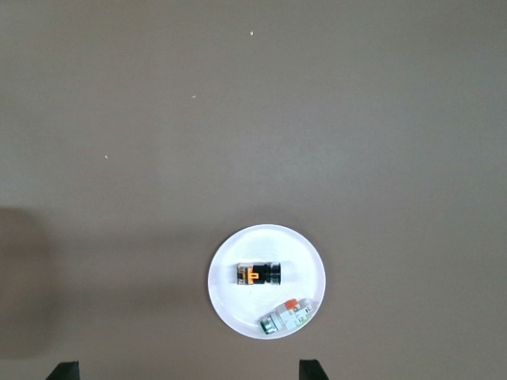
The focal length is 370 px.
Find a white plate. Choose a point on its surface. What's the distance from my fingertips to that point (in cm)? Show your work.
Where the fingertips would meet: pixel (189, 368), depth ~ 16.4 cm
White plate: pixel (240, 305), depth ~ 60.9 cm
Forward = object depth - fingertip depth = 60.9 - 16.4 = 44.5 cm
Right of the fingertips ~ 5.5 cm
Down from the fingertips ~ 5.9 cm
Total distance = sqrt(forward**2 + right**2 + down**2) = sqrt(44.5**2 + 5.5**2 + 5.9**2) = 45.2 cm
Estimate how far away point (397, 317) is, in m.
0.60
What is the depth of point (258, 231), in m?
0.59
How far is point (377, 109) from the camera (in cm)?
57.2
